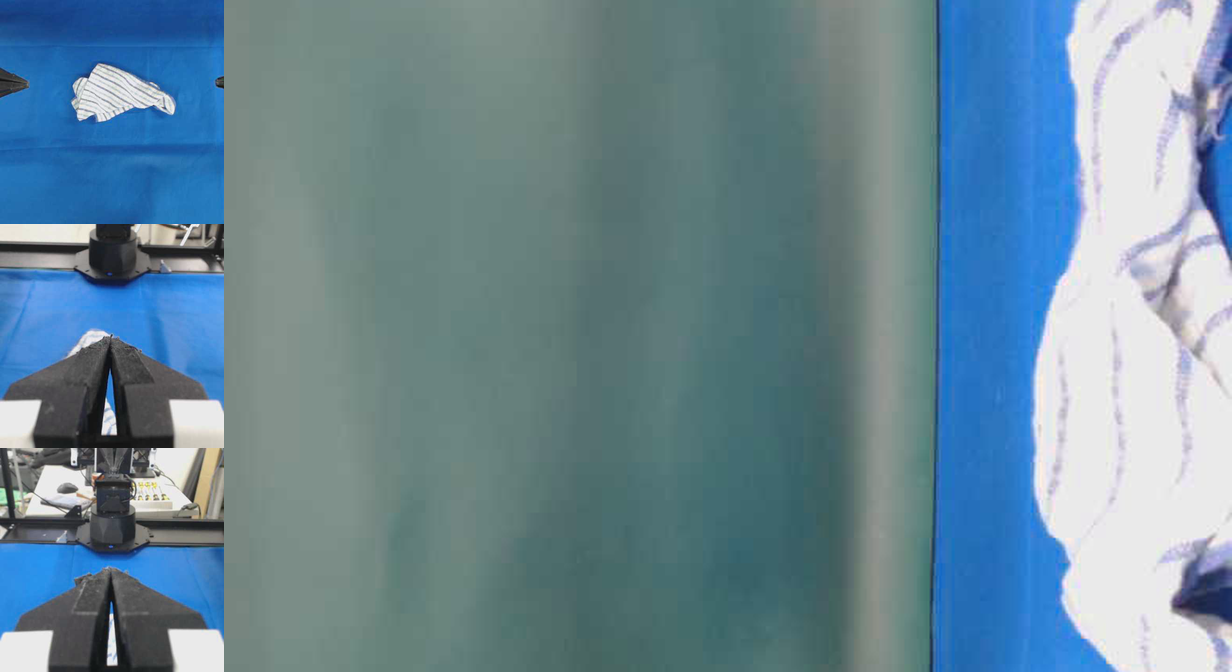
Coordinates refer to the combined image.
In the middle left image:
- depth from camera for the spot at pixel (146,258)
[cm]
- Somewhere near 85.9 centimetres.
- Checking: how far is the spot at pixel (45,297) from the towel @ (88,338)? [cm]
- 19.5 centimetres
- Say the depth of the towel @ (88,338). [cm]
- Roughly 58.1 centimetres.
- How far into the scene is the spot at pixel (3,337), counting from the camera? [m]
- 0.582 metres, roughly.
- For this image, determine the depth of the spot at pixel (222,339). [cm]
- It's 60.1 centimetres away.
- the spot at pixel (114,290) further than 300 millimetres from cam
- yes
